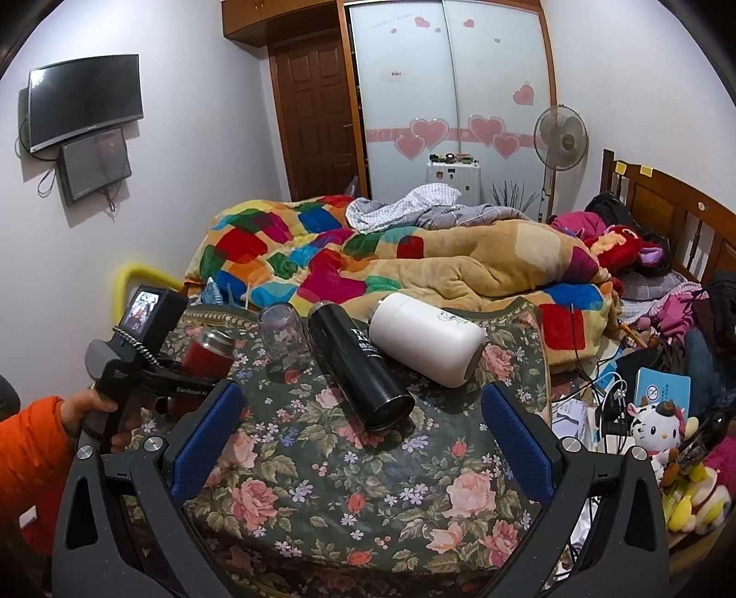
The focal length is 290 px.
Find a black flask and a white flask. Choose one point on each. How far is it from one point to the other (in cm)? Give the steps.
Black flask: pixel (358, 367), depth ≈ 31.3 cm
White flask: pixel (427, 337), depth ≈ 31.7 cm
Gap in the image plane ≈ 8.6 cm
Depth gap = 31.7 − 31.3 = 0.4 cm
Distance = √(gap in the image plane² + depth gap²) = √(8.6² + 0.4²) = 8.6 cm
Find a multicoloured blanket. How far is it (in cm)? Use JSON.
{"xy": [368, 258], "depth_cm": 84.1}
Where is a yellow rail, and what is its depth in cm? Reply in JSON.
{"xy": [138, 274], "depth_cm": 115.8}
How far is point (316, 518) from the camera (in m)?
0.229
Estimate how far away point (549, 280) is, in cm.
58.9
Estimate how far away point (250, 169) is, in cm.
224.6
